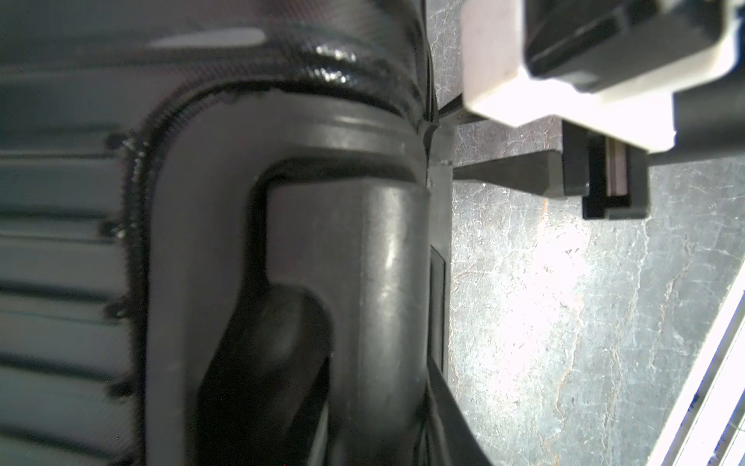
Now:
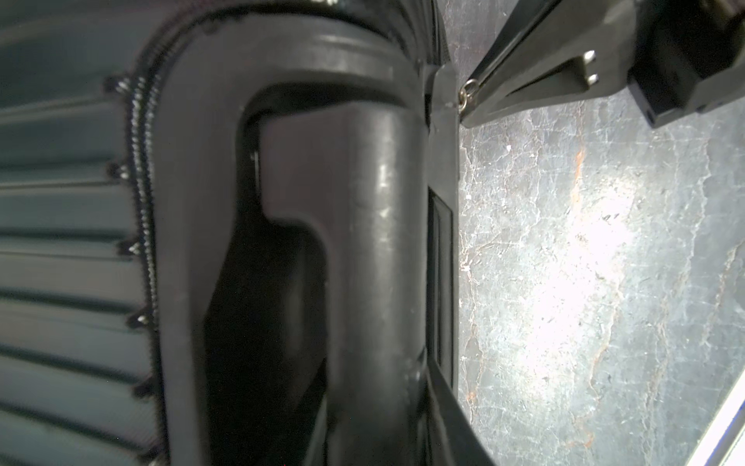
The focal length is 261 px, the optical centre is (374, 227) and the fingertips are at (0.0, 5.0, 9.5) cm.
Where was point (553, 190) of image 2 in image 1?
[523, 225]
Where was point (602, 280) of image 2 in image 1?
[565, 309]
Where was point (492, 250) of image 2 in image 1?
[469, 278]
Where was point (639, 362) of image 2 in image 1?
[597, 385]
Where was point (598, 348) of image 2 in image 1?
[563, 372]
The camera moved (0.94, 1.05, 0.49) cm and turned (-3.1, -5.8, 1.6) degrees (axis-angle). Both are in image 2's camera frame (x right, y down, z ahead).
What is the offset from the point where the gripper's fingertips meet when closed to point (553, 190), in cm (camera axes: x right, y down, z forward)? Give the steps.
Same point in image 1: (523, 225)
Lens distortion: small, but non-square pixels can throw off triangulation
Estimated depth ≈ 22.9 cm
Right of the camera ≈ 15.8 cm
Down from the camera ≈ -3.0 cm
From the fingertips = (right, down, depth) − fingertips = (15.8, -3.0, 22.9) − (0.0, 5.0, 9.5) = (15.8, -8.0, 13.4) cm
Between the fingers? no
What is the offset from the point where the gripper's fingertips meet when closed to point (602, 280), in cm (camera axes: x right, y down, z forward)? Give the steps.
Same point in image 1: (565, 309)
Lens distortion: small, but non-square pixels can throw off triangulation
Estimated depth ≈ 22.5 cm
Right of the camera ≈ 19.7 cm
Down from the camera ≈ 4.3 cm
From the fingertips = (right, down, depth) − fingertips = (19.7, 4.3, 22.5) − (0.0, 5.0, 9.5) = (19.7, -0.7, 13.0) cm
Between the fingers? no
